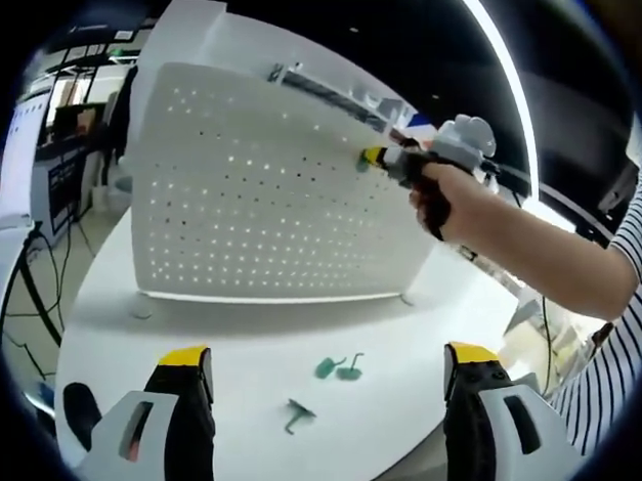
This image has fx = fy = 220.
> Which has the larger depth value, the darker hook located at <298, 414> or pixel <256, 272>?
pixel <256, 272>
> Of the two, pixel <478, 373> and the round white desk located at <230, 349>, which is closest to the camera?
pixel <478, 373>
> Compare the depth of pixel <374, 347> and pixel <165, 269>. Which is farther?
pixel <374, 347>
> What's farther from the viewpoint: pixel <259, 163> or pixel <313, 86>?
pixel <313, 86>
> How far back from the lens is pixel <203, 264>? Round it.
32 cm
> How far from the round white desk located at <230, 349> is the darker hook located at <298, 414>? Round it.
14 cm
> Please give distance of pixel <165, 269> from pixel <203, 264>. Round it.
7 cm
